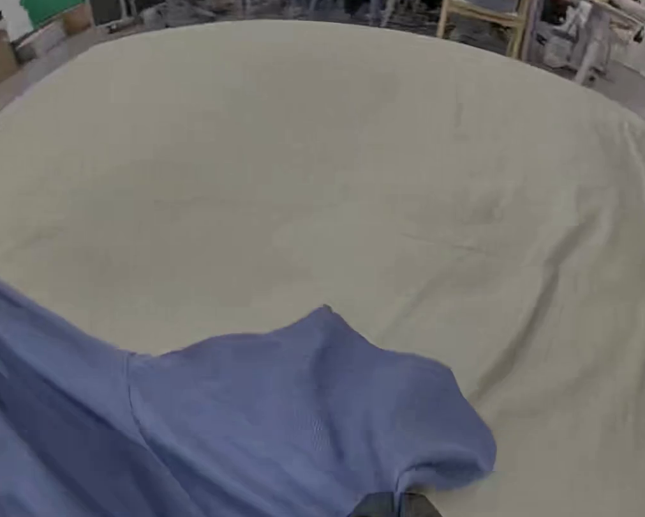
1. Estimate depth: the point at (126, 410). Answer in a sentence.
It's roughly 8.0 in from the lens.
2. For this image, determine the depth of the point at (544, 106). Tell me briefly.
About 23.6 in from the camera.
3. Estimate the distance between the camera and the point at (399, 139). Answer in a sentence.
I'd say 18.4 in.
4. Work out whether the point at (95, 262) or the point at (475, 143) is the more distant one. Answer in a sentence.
The point at (475, 143) is further away.
